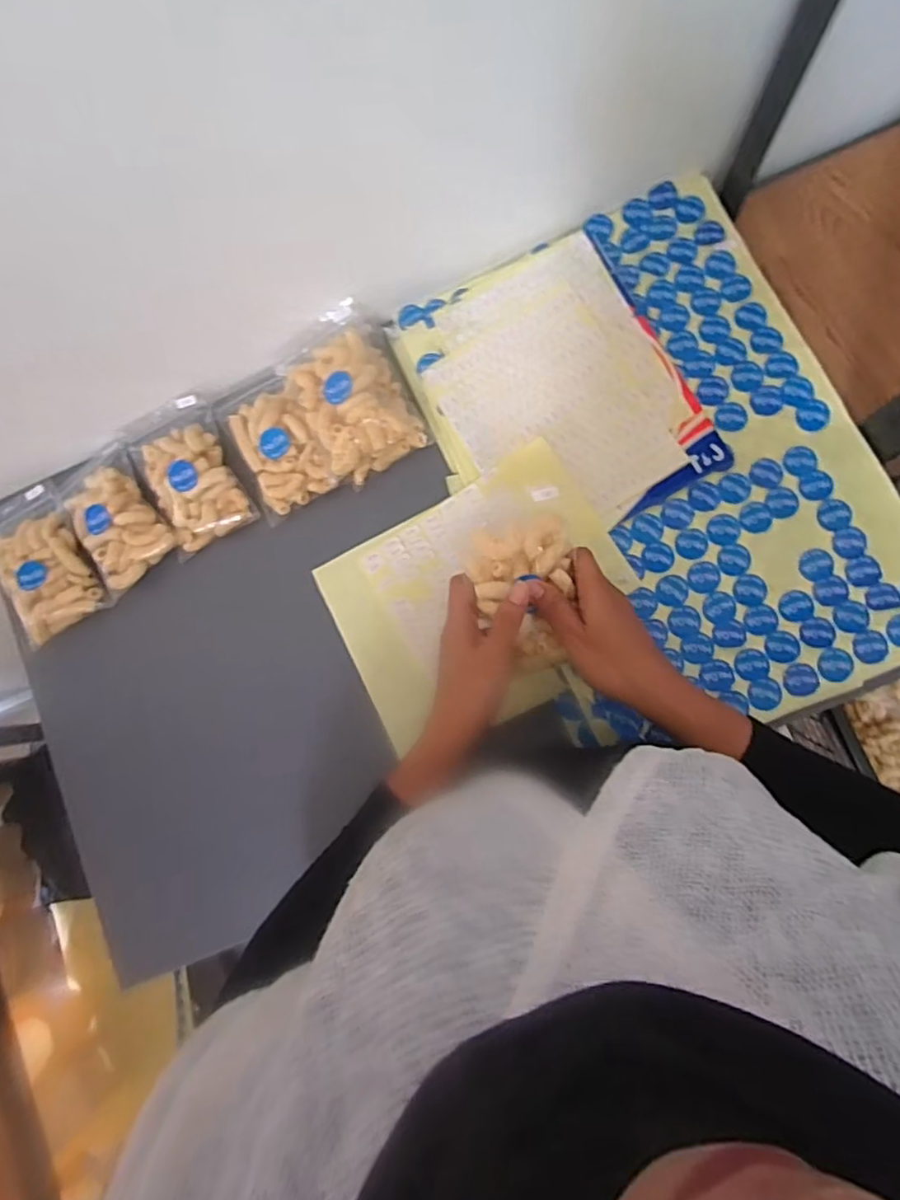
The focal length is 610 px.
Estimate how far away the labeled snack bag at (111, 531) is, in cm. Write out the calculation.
Edges: (79, 469), (143, 577)
True size ≈ 12.2 cm
Apparent size = √((143 − 79)² + (577 − 469)²) = 126 px
Depth = focal length × true size ÷ apparent size = 610 × 12.2 ÷ 126 = 59.1 cm
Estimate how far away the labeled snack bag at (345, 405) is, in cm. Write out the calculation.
Edges: (320, 319), (401, 459)
True size ≈ 15.0 cm
Apparent size = √((401 − 320)² + (459 − 319)²) = 162 px
Depth = focal length × true size ÷ apparent size = 610 × 15.0 ÷ 162 = 56.5 cm
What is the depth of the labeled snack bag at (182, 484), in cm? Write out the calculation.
Edges: (159, 410), (226, 537)
True size ≈ 13.6 cm
Apparent size = √((226 − 159)² + (537 − 410)²) = 144 px
Depth = focal length × true size ÷ apparent size = 610 × 13.6 ÷ 144 = 57.6 cm
